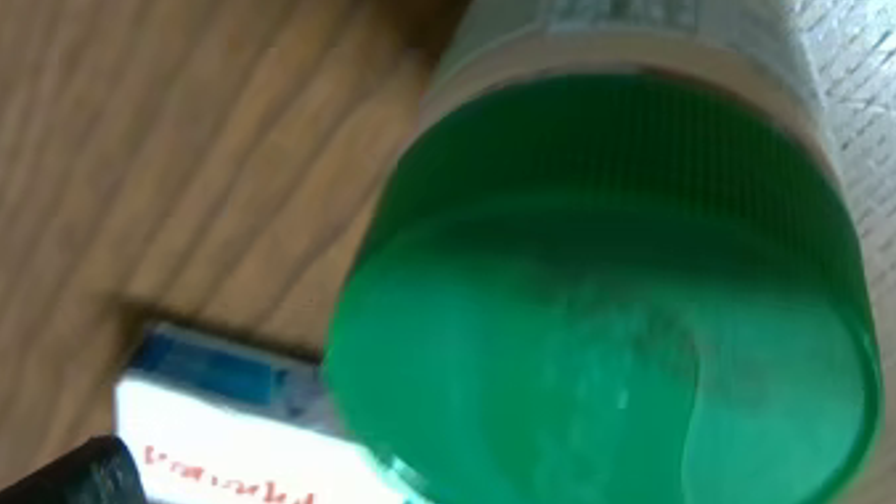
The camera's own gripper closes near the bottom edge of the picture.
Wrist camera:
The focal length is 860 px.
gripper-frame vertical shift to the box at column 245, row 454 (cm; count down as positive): 8.3
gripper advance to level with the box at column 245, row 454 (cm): 9.8
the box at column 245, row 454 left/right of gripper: left
